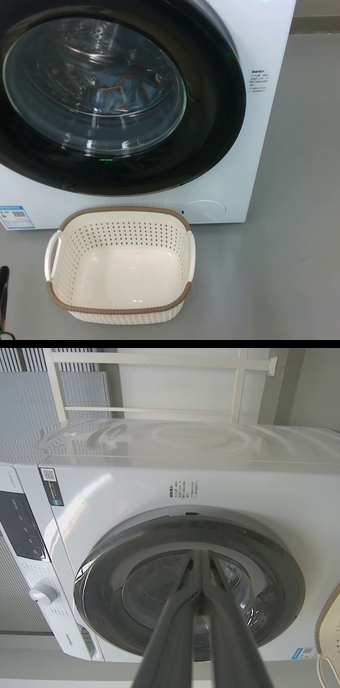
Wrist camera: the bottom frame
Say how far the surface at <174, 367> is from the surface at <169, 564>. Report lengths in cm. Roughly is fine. It's about 96 cm.
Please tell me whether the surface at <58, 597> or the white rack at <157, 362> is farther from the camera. The white rack at <157, 362> is further away.
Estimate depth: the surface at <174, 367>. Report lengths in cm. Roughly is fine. I'd say 102 cm.
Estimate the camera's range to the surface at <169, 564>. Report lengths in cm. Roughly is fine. That's 45 cm.
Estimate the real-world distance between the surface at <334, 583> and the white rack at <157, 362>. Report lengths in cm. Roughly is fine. My estimate is 102 cm.
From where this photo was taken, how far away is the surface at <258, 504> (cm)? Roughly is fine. Somewhere near 37 cm.
